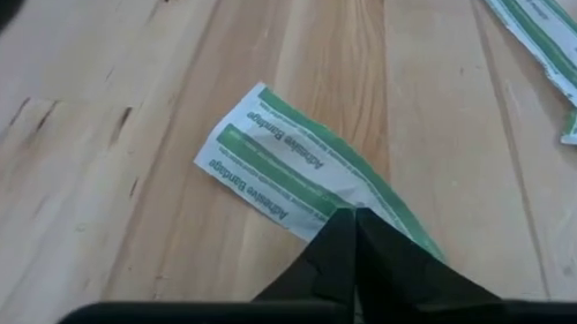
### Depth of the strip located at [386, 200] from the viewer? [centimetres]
11.7 centimeters.

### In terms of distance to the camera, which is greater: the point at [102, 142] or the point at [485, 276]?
The point at [102, 142].

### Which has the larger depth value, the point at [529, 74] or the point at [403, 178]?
The point at [529, 74].

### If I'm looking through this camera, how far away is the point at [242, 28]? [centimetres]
16.5 centimeters.

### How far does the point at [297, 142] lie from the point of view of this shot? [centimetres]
12.7 centimeters.

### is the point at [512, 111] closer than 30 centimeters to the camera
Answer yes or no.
Yes.

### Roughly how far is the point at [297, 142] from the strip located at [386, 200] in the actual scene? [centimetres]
3.5 centimeters.

